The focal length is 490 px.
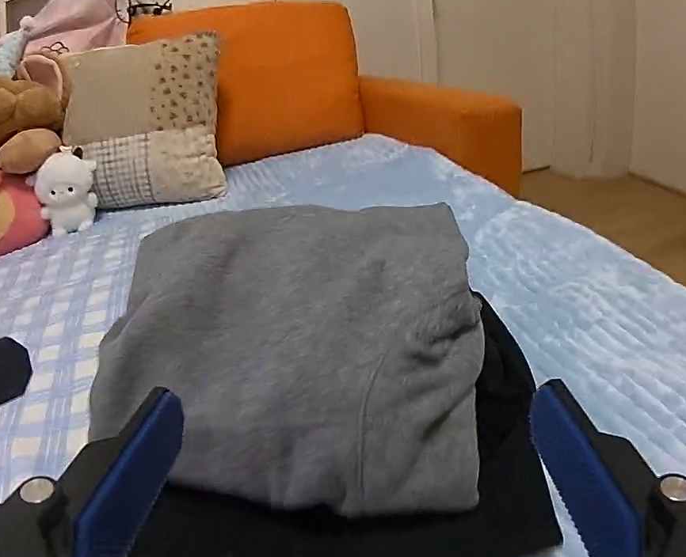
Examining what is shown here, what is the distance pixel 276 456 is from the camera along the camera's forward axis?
0.232m

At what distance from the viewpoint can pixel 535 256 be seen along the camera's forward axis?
52.0 centimetres

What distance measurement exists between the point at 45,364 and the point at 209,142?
2.056 feet

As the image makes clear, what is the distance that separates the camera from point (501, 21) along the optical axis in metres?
1.750

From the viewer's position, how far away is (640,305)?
1.354ft

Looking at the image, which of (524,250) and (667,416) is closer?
(667,416)

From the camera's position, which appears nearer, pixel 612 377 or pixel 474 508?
pixel 474 508

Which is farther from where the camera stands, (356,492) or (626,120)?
(626,120)

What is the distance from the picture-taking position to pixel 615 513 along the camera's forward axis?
0.071m

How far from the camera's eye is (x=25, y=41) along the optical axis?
895 millimetres

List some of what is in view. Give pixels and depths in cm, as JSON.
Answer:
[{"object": "black garment", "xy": [360, 543], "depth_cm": 23.7}, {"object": "grey sweatshirt", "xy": [305, 354], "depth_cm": 24.4}]

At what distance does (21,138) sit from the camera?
803mm

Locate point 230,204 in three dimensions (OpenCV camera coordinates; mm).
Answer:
(-221, -143, 934)

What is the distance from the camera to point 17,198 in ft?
2.700

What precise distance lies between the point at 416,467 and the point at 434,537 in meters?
0.049

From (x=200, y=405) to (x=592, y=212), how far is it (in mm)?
1906

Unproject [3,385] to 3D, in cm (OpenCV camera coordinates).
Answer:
(-9.5, 3.1, 11.1)

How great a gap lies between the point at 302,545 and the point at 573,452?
0.650ft
